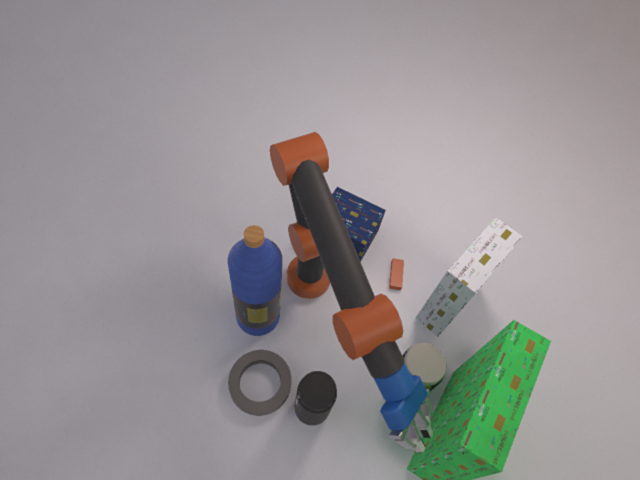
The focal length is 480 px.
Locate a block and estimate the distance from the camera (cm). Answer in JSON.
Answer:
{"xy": [396, 274], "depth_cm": 103.0}

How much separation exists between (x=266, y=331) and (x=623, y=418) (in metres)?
0.710

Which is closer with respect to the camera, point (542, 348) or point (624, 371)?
point (542, 348)

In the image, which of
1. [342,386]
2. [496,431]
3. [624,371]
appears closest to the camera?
[496,431]

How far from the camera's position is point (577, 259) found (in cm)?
111.0

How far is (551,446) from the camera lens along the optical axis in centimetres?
88.8

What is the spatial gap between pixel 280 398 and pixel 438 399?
0.988 ft

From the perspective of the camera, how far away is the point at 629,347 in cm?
100.7

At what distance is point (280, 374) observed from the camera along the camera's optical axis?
0.888m

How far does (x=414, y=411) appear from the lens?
0.698 meters

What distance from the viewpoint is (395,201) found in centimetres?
115.0

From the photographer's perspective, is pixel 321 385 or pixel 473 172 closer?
pixel 321 385

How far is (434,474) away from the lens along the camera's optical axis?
2.535 feet

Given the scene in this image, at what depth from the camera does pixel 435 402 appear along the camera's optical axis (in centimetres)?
91.1

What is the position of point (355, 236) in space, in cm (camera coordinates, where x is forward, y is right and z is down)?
(98.5, 7.3, -0.7)

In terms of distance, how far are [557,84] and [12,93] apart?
150.4 centimetres

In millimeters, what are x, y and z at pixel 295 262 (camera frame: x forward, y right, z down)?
(1000, -51, 47)

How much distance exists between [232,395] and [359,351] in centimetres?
31.8
